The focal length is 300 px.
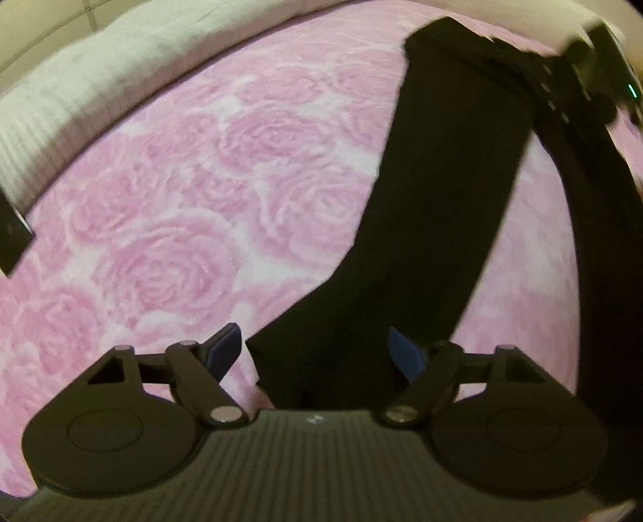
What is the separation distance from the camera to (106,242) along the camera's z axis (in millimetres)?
264

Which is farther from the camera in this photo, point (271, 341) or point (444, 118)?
point (444, 118)

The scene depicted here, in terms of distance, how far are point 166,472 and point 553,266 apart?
0.32m

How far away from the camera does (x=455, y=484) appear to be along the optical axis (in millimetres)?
39

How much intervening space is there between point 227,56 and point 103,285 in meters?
0.51

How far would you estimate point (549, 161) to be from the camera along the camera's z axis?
298 millimetres

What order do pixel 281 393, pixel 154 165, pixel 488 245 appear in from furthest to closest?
pixel 154 165 > pixel 488 245 > pixel 281 393

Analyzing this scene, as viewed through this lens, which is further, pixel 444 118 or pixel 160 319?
pixel 444 118

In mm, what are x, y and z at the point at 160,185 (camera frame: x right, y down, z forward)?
(-174, -87, 298)

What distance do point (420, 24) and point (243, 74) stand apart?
563mm

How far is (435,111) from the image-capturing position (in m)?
0.33

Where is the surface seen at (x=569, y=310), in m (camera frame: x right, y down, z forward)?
(0.229, 0.044, 0.195)

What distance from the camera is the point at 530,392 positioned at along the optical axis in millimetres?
60

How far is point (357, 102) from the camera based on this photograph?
0.36 metres

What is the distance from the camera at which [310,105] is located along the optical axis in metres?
0.36

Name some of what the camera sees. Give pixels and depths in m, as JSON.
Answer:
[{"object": "pink blanket", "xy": [193, 209], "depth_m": 0.276}]

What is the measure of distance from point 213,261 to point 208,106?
277 millimetres

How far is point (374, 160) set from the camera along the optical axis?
29.7cm
